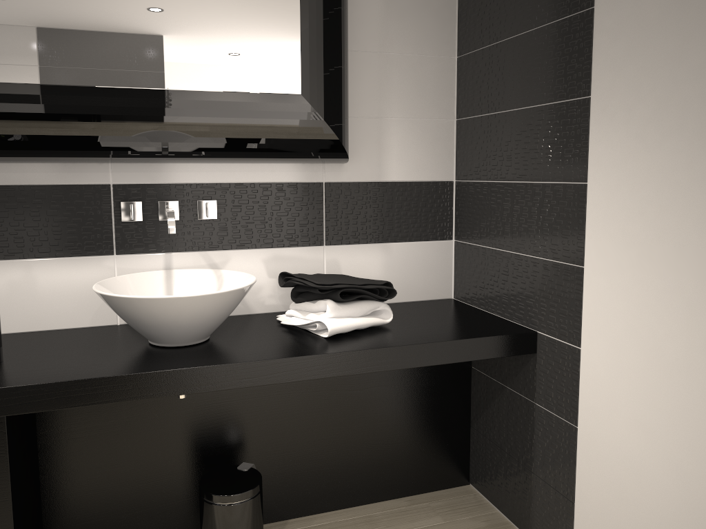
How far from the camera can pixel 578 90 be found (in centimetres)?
203

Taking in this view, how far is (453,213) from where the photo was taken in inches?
113

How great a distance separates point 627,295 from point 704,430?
43 cm

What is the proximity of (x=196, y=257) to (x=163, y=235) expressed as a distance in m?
0.16

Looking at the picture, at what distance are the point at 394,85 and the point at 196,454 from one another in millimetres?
1753

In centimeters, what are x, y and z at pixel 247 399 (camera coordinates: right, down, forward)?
(-42, 62, 244)

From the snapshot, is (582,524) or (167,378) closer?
(167,378)

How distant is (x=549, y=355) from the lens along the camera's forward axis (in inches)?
88.2

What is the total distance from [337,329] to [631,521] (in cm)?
112

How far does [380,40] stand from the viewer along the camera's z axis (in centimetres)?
266

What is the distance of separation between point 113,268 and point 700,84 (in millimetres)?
2080

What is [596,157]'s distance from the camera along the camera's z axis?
197 centimetres

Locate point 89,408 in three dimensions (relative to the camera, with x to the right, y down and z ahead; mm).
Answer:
(-968, 606, 2250)

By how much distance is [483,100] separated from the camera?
8.49ft

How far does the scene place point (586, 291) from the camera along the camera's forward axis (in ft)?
6.70

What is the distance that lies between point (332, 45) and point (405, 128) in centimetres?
56

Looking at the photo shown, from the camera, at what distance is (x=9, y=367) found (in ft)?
6.22

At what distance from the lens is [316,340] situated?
7.17ft

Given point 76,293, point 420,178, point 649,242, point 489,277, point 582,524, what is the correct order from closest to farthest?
point 649,242 → point 582,524 → point 76,293 → point 489,277 → point 420,178

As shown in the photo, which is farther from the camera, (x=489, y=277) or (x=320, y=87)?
(x=489, y=277)

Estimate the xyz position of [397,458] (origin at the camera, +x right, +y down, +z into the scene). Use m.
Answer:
(0.20, 0.95, 2.70)

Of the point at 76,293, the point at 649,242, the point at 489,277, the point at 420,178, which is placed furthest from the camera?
the point at 420,178
